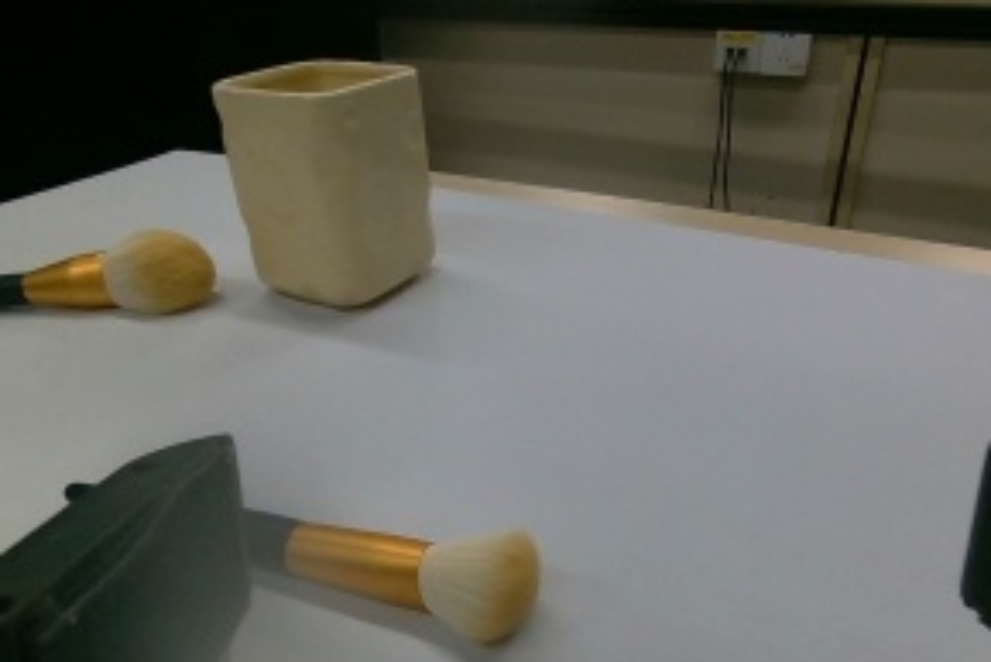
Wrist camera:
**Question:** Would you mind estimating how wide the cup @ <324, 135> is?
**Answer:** Best guess: 97 millimeters.

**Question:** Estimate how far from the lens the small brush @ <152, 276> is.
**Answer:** Around 380 millimeters.

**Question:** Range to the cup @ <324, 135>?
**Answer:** Its depth is about 335 millimeters.

